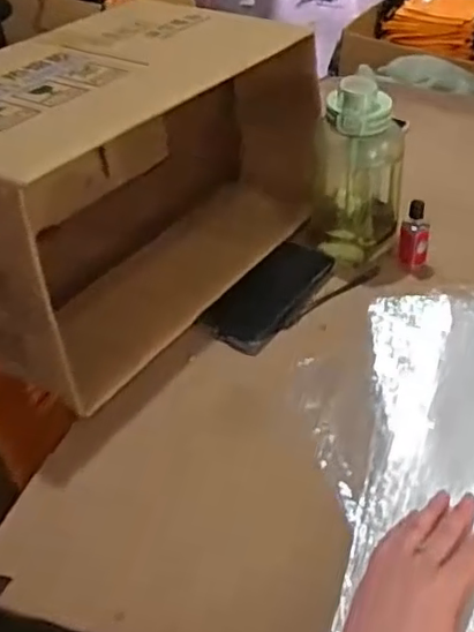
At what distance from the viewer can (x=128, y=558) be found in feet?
2.40

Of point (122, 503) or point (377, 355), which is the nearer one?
point (377, 355)

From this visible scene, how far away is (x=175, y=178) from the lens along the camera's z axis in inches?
41.38

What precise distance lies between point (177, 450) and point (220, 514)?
9.1cm

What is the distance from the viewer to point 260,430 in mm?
780

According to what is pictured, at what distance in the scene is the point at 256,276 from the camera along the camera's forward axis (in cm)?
81.0

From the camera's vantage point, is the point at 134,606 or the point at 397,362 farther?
the point at 134,606

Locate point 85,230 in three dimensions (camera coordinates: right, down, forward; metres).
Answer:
(-0.207, -0.126, 1.010)

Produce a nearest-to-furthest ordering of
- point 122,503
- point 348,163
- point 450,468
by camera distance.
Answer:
point 450,468
point 122,503
point 348,163

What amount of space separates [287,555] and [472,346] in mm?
313

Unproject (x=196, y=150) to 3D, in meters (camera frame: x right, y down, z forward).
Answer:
(-0.061, -0.252, 1.046)

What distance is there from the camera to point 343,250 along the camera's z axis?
807 mm

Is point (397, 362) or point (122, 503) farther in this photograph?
point (122, 503)

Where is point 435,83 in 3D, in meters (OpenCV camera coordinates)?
(0.437, -0.512, 1.426)

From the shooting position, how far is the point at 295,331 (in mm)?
765

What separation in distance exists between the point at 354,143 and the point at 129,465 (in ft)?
1.32

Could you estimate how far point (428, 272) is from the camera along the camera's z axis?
803mm

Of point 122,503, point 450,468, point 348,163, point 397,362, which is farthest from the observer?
point 348,163

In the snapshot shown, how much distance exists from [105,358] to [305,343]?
0.795ft

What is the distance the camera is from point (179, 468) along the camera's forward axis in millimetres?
748

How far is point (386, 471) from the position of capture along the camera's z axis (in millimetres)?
598

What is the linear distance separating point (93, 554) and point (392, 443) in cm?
29.2

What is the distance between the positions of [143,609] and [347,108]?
0.53m
